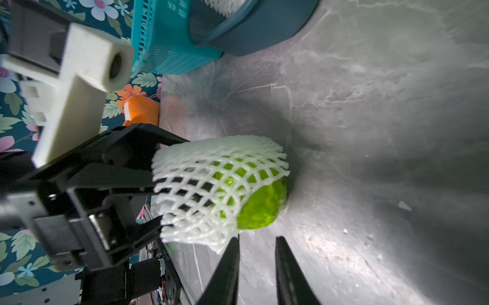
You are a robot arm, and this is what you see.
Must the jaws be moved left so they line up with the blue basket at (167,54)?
yes
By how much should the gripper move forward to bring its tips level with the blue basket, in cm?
21.1
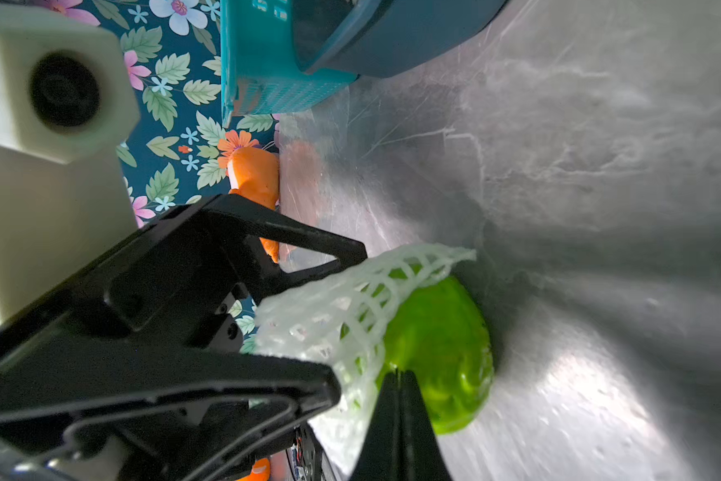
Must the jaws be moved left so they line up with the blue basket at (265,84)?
yes
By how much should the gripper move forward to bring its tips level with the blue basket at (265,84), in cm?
18.3
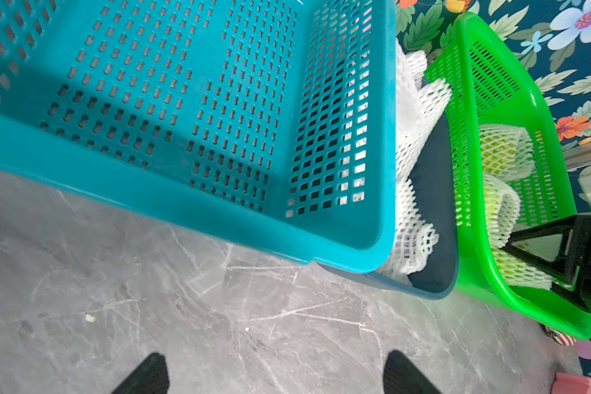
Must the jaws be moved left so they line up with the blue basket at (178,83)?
yes
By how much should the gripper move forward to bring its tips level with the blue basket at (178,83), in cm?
19.6
